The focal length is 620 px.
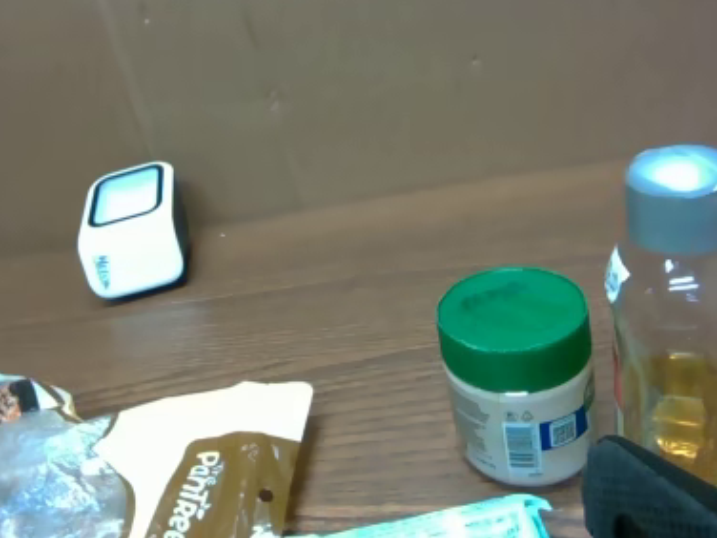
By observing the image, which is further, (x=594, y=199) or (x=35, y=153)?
(x=35, y=153)

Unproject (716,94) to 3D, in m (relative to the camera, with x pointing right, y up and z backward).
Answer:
(0.302, 0.150, -0.554)

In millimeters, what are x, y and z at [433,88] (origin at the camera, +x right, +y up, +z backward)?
(68, 166, -572)

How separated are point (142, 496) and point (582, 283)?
1.008 feet

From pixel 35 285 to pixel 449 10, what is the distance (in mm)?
494

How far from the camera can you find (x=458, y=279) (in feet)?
1.546

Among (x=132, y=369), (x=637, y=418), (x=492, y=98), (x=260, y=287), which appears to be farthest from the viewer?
(x=492, y=98)

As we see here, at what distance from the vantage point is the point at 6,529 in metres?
0.304

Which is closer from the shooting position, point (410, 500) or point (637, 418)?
point (637, 418)

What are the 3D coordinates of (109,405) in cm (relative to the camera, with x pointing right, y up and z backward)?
(-17.5, -9.6, -42.1)

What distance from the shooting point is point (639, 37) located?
1.754ft

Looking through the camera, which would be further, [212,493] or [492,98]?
[492,98]

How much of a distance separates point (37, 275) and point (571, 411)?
1.885 feet

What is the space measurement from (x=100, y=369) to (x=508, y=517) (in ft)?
1.068

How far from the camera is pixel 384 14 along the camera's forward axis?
0.541m

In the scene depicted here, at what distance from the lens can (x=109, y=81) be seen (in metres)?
0.596

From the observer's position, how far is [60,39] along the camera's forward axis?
0.577m

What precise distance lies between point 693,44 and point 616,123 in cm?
8.2

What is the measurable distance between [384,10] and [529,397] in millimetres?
391

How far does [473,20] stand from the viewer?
53.8 centimetres

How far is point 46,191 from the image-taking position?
67.3 centimetres

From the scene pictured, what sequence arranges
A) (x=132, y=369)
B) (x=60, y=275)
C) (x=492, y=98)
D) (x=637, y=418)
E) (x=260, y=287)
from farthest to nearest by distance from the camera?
(x=60, y=275), (x=492, y=98), (x=260, y=287), (x=132, y=369), (x=637, y=418)

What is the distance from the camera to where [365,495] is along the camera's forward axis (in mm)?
318
